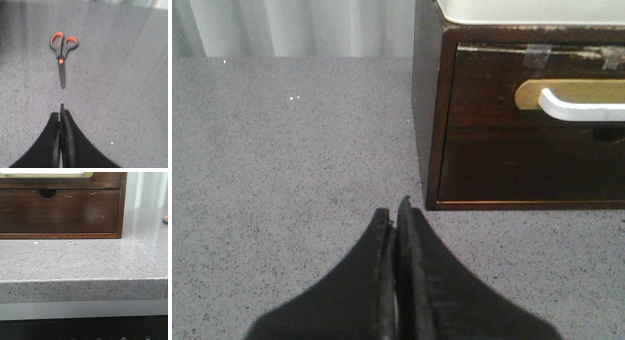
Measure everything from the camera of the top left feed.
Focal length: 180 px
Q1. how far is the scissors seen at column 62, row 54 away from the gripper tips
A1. About 0.344 m

